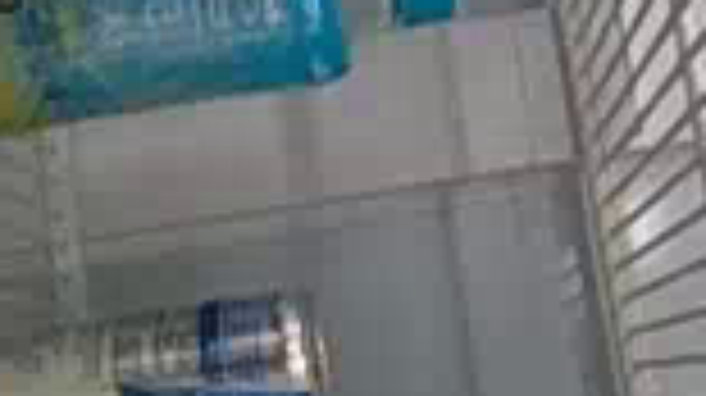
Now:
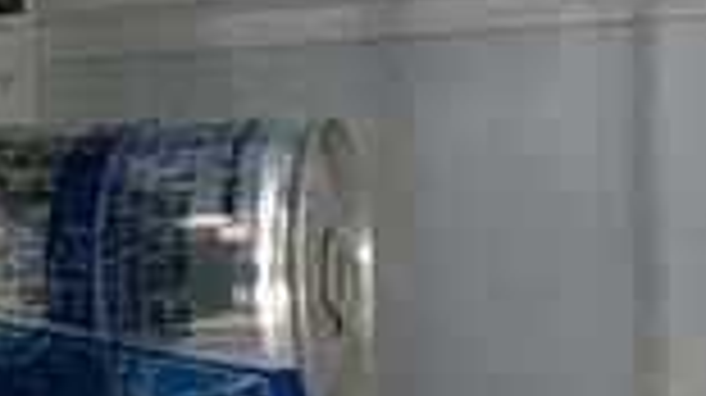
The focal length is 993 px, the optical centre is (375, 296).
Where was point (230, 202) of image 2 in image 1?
[275, 325]
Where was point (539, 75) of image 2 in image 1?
[389, 245]
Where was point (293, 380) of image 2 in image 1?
out of view
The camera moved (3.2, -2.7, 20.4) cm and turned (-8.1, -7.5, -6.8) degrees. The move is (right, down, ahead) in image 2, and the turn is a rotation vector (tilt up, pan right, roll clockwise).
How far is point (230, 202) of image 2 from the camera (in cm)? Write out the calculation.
Same point in image 1: (275, 325)
Lens distortion: small
Corrected for the turn = (275, 325) rotated by (8.1, 7.5, 6.8) degrees = (411, 180)
Disparity in x = 411 - 230 = 181 px
Pixels from centre = 411 - 375 = 36 px
Depth = (focal length × move right - pixels from centre × move ahead) / disparity = (993 × 3.2 - 36 × 20.4) / 181 = (3177.6 - 734.4) / 181 = 2443.2 / 181 = 13.5 cm
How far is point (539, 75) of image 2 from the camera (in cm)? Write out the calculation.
Same point in image 1: (389, 245)
Lens distortion: small
Corrected for the turn = (389, 245) rotated by (8.1, 7.5, 6.8) degrees = (536, 111)
Disparity in y = 111 - 75 = 36 px
Pixels from centre = 111 - 296 = -185 px
Depth = (focal length × move down - pixels from centre × move ahead) / disparity = (993 × (-2.7) - (-185) × 20.4) / 36 = (-2681.1 - (-3774)) / 36 = 1092.9 / 36 = 30.4 cm
